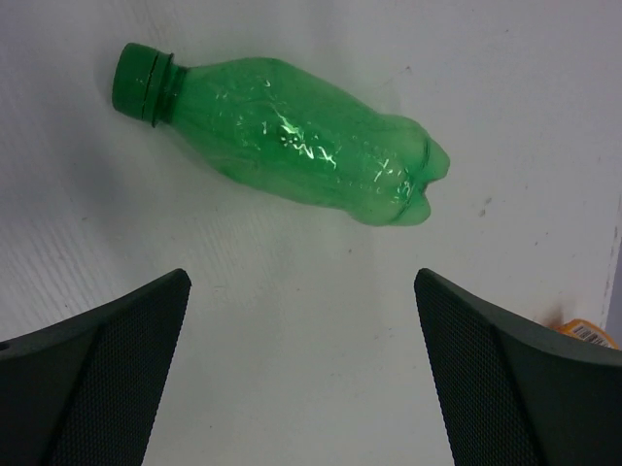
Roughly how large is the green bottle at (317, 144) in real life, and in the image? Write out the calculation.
Real size ≈ 15.0 cm
Opposite edges: (118, 63), (425, 189)
Size in pixels = √((425 - 118)² + (189 - 63)²) = 332 px
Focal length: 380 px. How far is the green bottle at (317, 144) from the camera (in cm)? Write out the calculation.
Depth = focal length · real size / size in pixels = 380 · 15.0 / 332 = 17.2 cm
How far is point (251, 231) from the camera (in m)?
0.22
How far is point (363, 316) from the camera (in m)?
0.28
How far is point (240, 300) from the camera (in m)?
0.23
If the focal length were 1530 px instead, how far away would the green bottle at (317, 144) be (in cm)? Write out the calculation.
Depth = focal length · real size / size in pixels = 1530 · 15.0 / 332 = 69.1 cm
